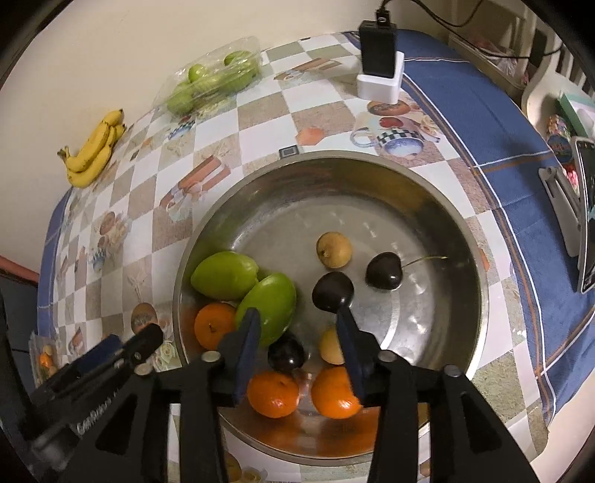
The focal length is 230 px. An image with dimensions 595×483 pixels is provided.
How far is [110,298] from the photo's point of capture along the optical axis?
23.6 cm

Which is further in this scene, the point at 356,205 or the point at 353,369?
the point at 356,205

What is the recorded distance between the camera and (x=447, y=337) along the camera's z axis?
132 mm

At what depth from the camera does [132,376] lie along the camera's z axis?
0.059 meters

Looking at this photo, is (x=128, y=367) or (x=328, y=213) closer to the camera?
(x=128, y=367)

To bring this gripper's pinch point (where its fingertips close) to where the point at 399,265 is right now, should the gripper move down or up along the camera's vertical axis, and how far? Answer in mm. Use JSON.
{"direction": "up", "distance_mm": 30}

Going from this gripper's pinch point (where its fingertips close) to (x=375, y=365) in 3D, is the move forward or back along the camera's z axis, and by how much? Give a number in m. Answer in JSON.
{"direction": "back", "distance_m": 0.057}

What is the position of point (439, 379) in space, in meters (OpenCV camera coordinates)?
(0.053, 0.045, 0.063)

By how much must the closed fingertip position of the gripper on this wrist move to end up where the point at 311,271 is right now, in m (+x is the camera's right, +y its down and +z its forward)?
(0.010, -0.024, 0.050)

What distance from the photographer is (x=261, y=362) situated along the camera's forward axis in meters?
0.169

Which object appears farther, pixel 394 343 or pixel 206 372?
pixel 394 343

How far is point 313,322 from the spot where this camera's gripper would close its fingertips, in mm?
43

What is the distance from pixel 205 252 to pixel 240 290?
49 millimetres

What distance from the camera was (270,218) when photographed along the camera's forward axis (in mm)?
197

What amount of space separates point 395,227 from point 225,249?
0.471ft

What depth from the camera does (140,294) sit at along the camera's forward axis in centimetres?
22.1

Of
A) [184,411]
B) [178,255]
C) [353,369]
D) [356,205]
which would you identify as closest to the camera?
[184,411]

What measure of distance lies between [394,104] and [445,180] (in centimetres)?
11.8

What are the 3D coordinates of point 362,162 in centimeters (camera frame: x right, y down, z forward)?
(5.1, -7.2, 16.1)

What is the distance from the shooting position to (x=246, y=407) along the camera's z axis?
5.85 inches

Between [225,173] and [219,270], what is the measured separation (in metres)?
0.123

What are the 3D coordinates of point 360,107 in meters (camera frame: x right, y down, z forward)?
(0.074, -0.171, 0.216)

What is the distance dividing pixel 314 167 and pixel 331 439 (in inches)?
8.33

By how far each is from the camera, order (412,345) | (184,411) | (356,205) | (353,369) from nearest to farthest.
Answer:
1. (184,411)
2. (353,369)
3. (412,345)
4. (356,205)

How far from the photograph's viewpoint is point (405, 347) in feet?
0.477

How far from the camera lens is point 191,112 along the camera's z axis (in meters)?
0.297

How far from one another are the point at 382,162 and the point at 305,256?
0.096 m
